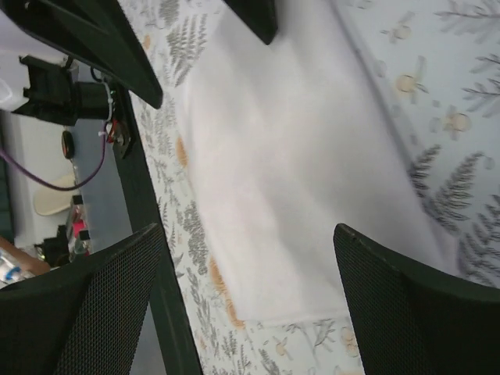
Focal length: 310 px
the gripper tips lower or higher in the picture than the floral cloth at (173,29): lower
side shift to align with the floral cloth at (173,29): left 0.089 metres
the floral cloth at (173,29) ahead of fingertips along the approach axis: 0.286 metres
